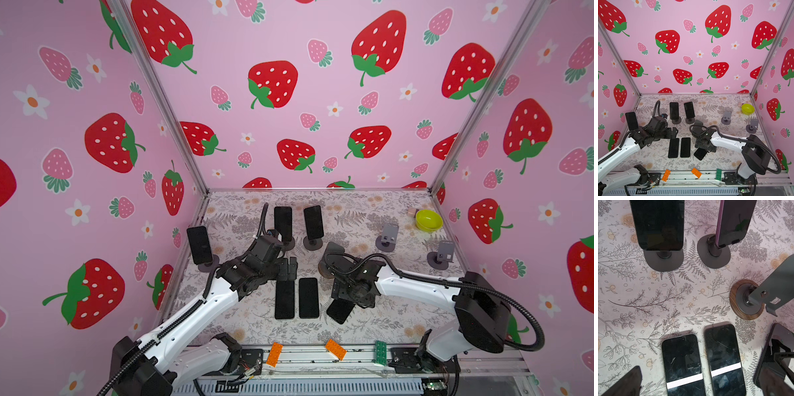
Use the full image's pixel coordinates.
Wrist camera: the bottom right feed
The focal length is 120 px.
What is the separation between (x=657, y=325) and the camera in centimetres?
24.3

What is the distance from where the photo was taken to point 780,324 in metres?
0.291

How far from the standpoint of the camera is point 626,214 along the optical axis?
273mm

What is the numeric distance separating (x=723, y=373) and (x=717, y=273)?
20.8 cm

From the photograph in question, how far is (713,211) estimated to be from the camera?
32.1cm

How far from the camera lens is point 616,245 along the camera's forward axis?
0.256 metres

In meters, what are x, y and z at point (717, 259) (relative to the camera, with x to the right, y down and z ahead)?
(0.052, -0.085, 0.295)

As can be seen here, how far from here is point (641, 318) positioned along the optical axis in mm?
239

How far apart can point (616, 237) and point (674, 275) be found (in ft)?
0.445

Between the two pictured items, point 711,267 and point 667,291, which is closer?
point 667,291

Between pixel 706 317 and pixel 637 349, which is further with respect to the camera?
pixel 706 317

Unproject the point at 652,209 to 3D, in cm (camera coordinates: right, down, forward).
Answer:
(-6.0, -11.3, 17.5)

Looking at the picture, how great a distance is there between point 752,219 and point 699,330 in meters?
0.323

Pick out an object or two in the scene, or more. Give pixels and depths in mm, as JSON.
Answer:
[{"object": "wooden disc", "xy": [736, 306], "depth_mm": 274}]

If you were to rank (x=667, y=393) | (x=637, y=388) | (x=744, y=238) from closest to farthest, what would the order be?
1. (x=637, y=388)
2. (x=667, y=393)
3. (x=744, y=238)

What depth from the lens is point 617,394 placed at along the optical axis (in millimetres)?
67

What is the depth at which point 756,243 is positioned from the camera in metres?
0.332

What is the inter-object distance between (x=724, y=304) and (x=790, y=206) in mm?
390
